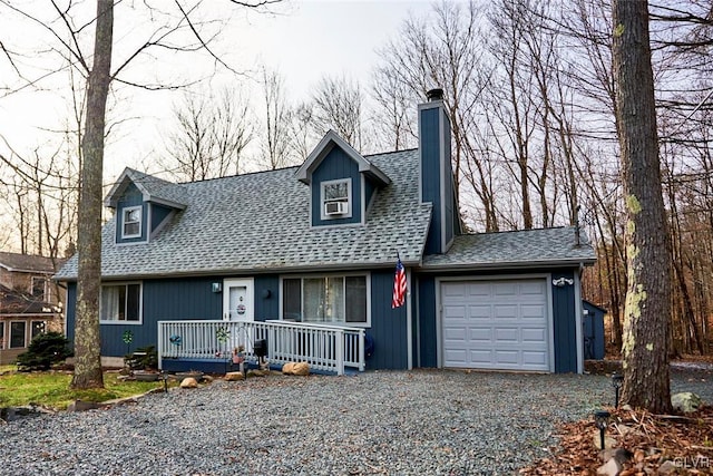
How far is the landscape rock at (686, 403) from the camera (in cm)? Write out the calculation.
Opposite edges: (671, 402), (702, 402)
Physical size: about 29.2 cm
Size in the image = 702 - 671 = 31 px
Focal length: about 480 px
Distance = focal length * physical size / size in the image = 480 * 29.2 / 31 = 452.1 cm
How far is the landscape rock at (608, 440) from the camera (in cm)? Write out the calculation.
Opposite edges: (593, 441), (617, 441)
Physical size: about 19.1 cm
Size in the image = 617 - 593 = 24 px
Distance = focal length * physical size / size in the image = 480 * 19.1 / 24 = 382.0 cm
